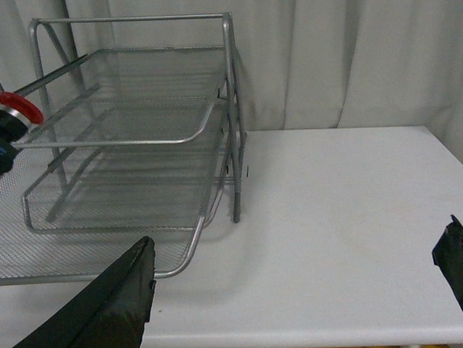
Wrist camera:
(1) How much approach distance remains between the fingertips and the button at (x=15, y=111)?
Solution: ~8.2 in
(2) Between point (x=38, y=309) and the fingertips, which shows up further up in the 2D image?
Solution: The fingertips
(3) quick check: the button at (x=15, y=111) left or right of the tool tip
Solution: Left
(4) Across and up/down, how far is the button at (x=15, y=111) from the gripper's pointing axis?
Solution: Left 8.6 in, then down 1.8 in
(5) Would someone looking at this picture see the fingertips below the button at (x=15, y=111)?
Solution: Yes
